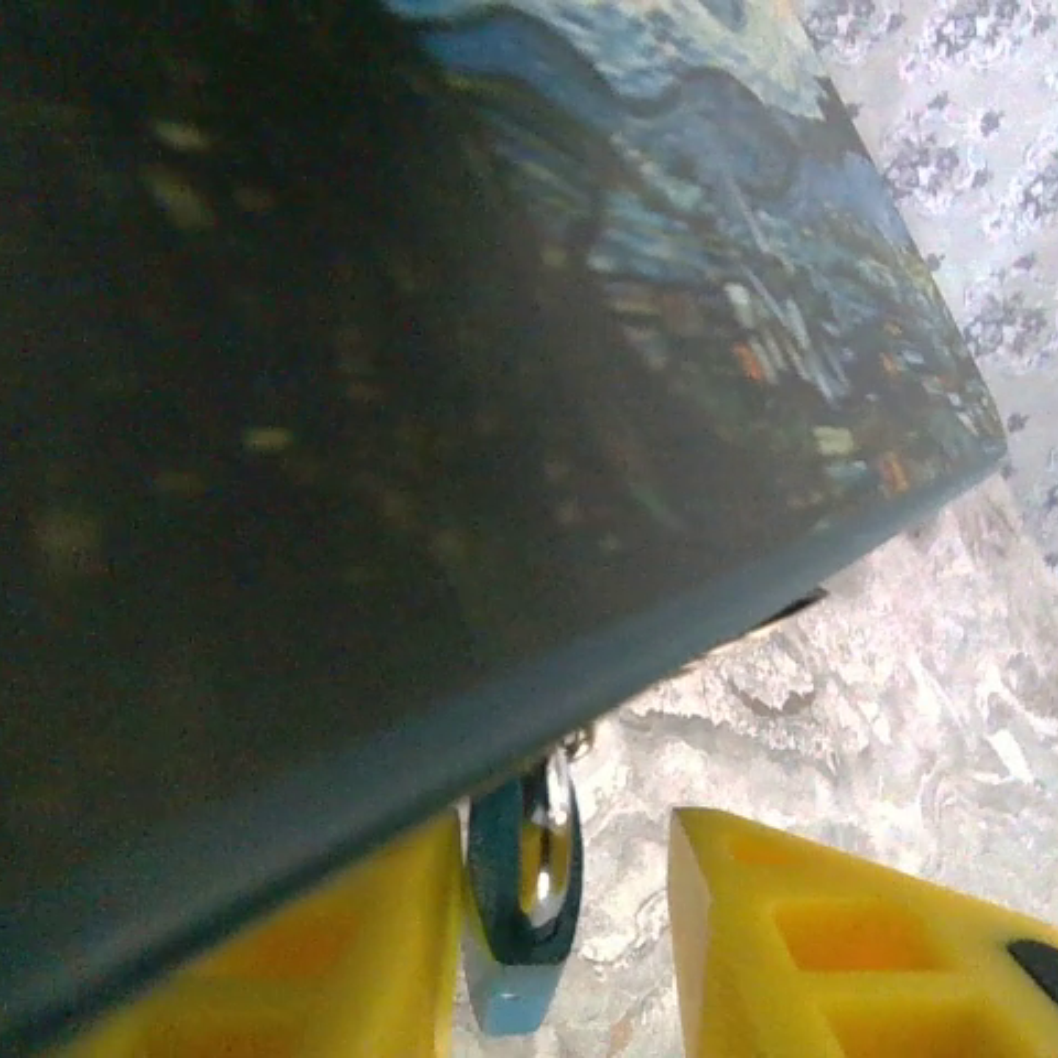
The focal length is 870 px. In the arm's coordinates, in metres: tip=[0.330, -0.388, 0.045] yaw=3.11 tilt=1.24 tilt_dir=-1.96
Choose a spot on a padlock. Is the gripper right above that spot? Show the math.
Padlock: at (519, 918)
Where the gripper would land: (563, 855)
Error right in the picture: about -0.007 m
Error up in the picture: about -0.007 m
Picture right, in the arm's axes = (cos(yaw), sin(yaw)) = (cos(3.11), sin(3.11)) = (-1.000, 0.032)
Picture up, in the arm's axes = (-sin(yaw), cos(yaw)) = (-0.032, -1.000)
Move = error right * picture right + error up * picture up = -0.007 * (-1.000, 0.032) + (-0.007) * (-0.032, -1.000) = (0.007, 0.007) m
Target = tip + move = (0.330, -0.388) + (0.007, 0.007) = (0.337, -0.381) m
Length of the move = sqrt(0.007^2 + 0.007^2) = 0.010 m
Lined up (within 0.02 m)? 0.010 < 0.02, so yes
